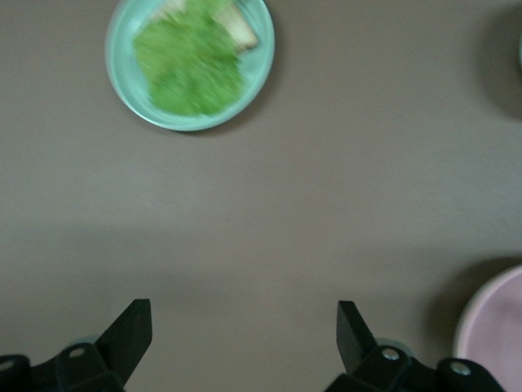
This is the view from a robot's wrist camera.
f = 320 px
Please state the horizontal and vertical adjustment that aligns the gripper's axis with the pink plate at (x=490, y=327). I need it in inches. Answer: 10 in right / 3 in down
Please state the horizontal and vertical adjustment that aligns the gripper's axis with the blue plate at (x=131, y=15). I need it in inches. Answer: 6 in left / 11 in up
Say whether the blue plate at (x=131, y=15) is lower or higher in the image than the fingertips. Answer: Higher
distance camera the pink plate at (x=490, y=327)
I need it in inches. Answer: Around 13 in
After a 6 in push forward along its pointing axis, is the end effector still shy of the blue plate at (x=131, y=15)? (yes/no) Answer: Yes
